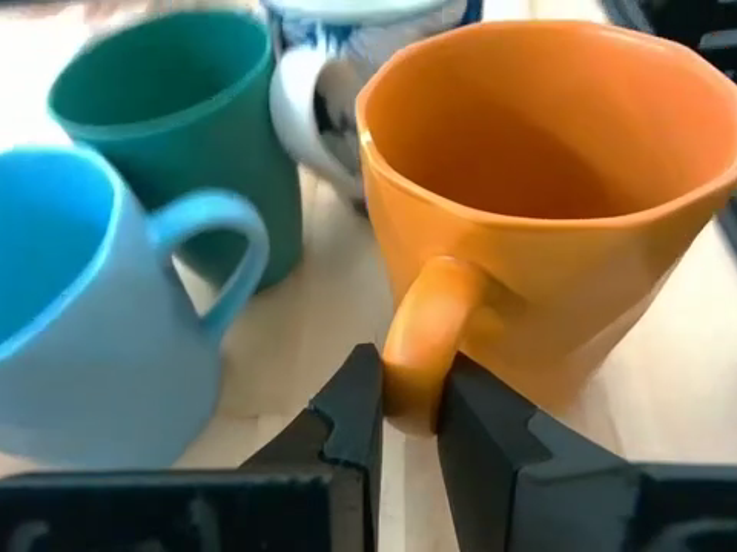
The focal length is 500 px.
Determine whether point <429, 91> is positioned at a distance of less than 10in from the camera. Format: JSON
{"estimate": true}
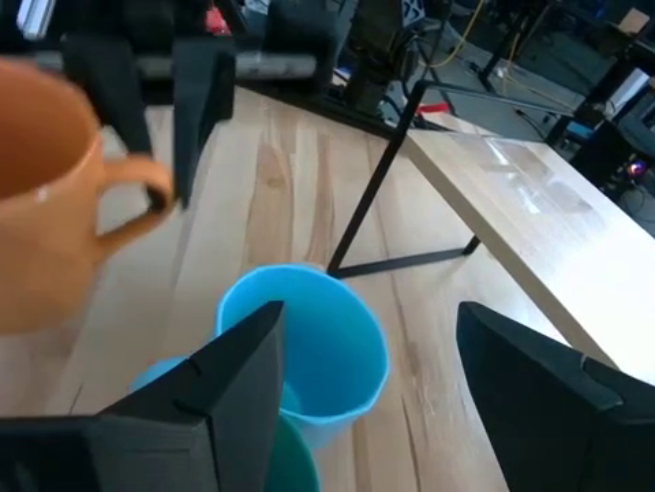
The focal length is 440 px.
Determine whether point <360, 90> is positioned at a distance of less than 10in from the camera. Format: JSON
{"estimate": false}
